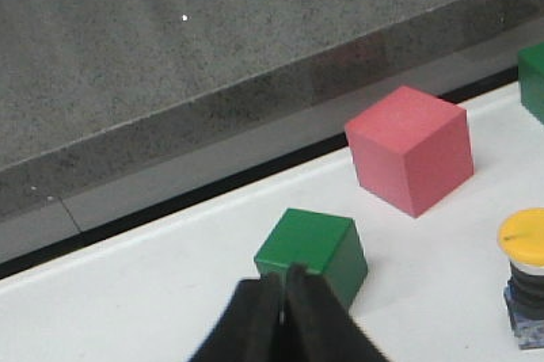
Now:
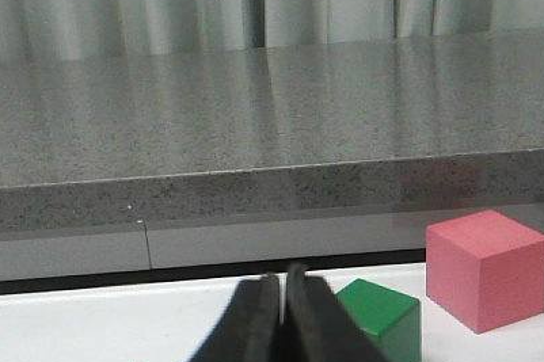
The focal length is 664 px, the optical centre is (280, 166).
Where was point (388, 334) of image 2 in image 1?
[330, 267]
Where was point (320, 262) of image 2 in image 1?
[247, 175]
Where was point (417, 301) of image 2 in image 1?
[351, 220]
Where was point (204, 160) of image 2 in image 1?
[96, 113]
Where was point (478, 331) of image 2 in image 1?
[415, 215]
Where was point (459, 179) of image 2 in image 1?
[365, 60]
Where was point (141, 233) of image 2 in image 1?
[57, 204]
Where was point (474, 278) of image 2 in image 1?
[400, 172]
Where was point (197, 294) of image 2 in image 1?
[135, 248]
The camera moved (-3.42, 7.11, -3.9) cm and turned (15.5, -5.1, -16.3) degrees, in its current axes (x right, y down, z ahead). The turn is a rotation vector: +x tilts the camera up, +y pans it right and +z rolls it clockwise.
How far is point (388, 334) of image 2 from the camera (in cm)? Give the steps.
In image 1: (330, 267)
Lens distortion: small
Without the rotation = (330, 267) rotated by (-15.5, 5.1, 16.3) degrees = (336, 483)
Shift in y = 483 - 334 = 149 px
Pixels from centre = 483 - 166 = 317 px
Depth = (focal length × move down - pixels from centre × move ahead) / shift = (664 × 7.11 - 317 × (-3.9)) / 149 = (4721.04 - (-1236.3)) / 149 = 5957.34 / 149 = 40.0 cm
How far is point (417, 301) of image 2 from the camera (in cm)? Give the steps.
In image 1: (351, 220)
Lens distortion: small
Without the rotation = (351, 220) rotated by (-15.5, 5.1, 16.3) degrees = (371, 438)
Shift in y = 438 - 301 = 137 px
Pixels from centre = 438 - 166 = 272 px
Depth = (focal length × move down - pixels from centre × move ahead) / shift = (664 × 7.11 - 272 × (-3.9)) / 137 = (4721.04 - (-1060.8)) / 137 = 5781.84 / 137 = 42.2 cm
